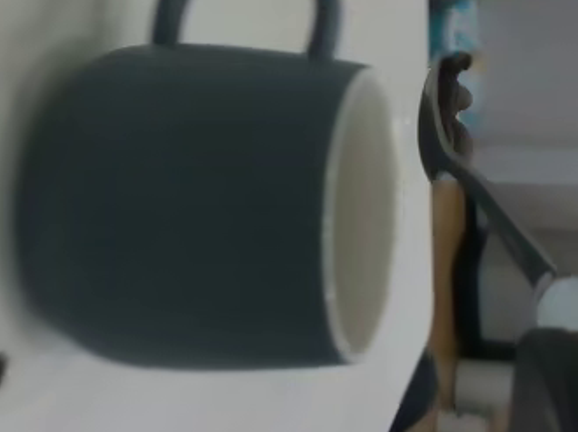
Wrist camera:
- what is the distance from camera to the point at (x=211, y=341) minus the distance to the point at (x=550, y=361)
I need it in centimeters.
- about 16.5 cm
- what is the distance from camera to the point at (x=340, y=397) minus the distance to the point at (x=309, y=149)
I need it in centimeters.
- about 39.3 cm
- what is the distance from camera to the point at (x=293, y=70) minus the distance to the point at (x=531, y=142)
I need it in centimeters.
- about -145.4 cm
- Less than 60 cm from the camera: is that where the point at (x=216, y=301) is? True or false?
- true
